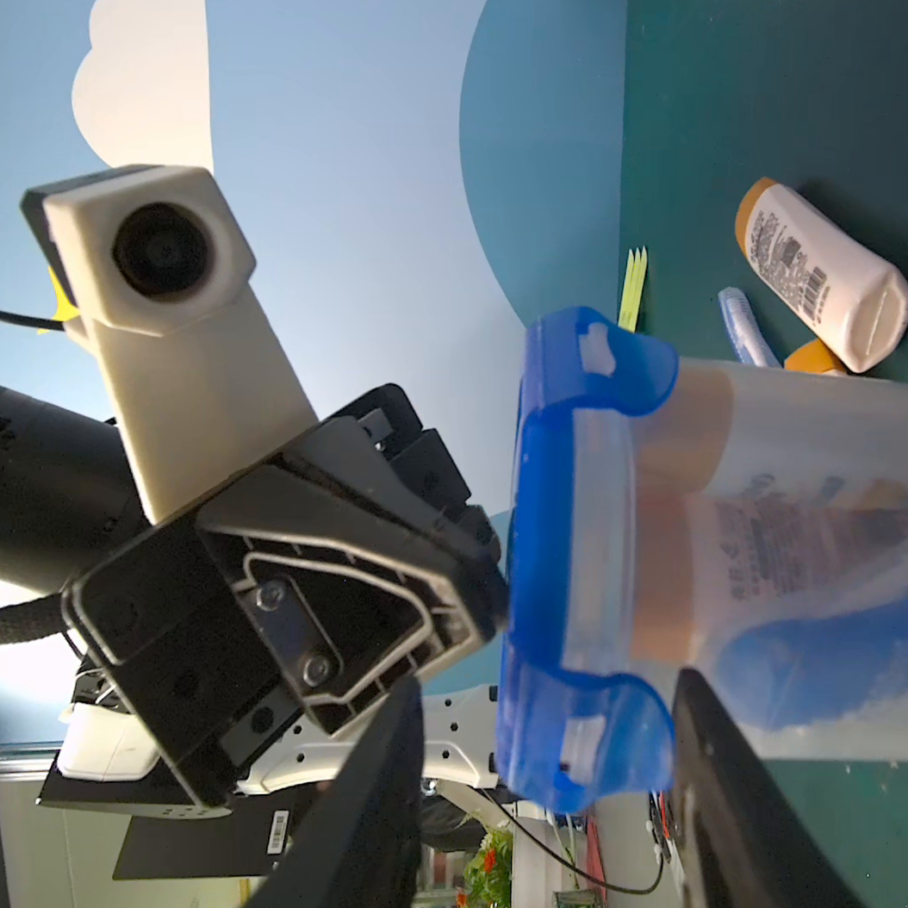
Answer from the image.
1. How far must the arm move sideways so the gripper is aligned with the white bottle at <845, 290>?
right: 11.1 cm
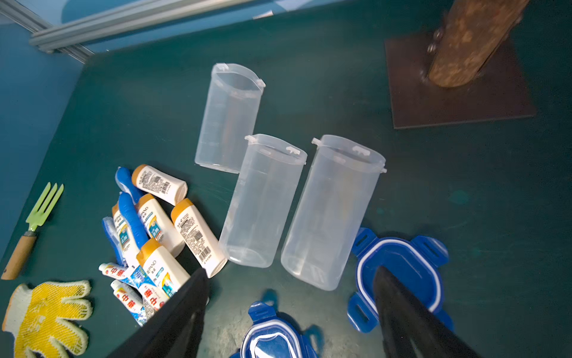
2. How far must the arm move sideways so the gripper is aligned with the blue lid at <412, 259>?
right: 14.1 cm
